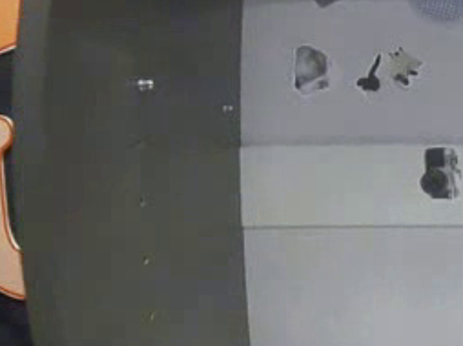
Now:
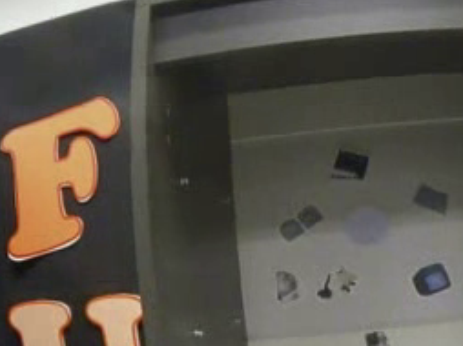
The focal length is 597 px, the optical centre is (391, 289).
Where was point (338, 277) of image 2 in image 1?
[391, 62]
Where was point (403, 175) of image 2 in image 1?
out of view
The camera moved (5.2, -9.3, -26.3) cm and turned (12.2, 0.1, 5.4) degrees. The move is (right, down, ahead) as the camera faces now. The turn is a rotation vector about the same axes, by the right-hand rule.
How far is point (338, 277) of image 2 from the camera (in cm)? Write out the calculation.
In image 1: (391, 62)
Lens distortion: too large to triangulate
Depth ≈ 76.1 cm
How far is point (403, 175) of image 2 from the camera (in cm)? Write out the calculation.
In image 1: out of view, so can't triangulate
Depth ≈ 76.6 cm
